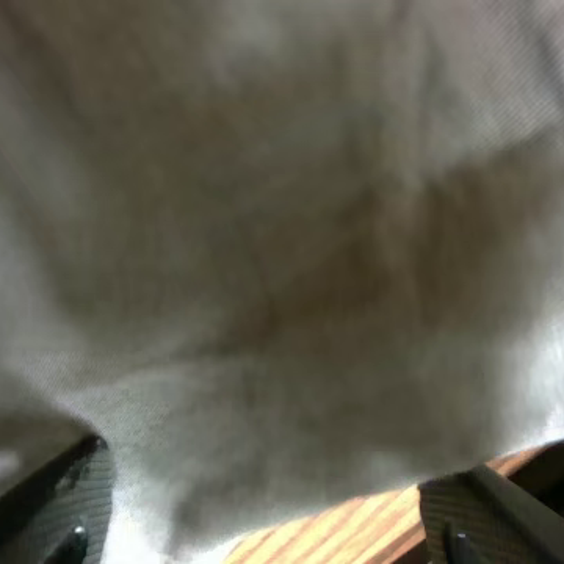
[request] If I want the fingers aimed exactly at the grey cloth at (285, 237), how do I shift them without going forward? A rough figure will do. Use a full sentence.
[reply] Lining the jaws up with the grey cloth at (285, 237) requires a translation of 0 cm to the right and 4 cm up.
